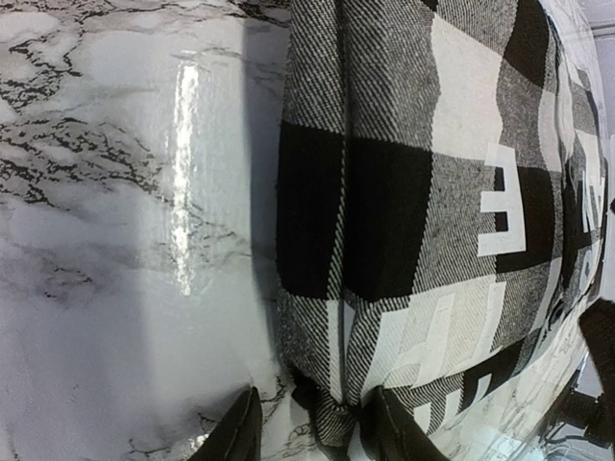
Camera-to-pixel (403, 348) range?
~8.5 centimetres

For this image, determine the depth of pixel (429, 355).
~9.2 centimetres

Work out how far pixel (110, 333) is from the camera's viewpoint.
~7.1 centimetres

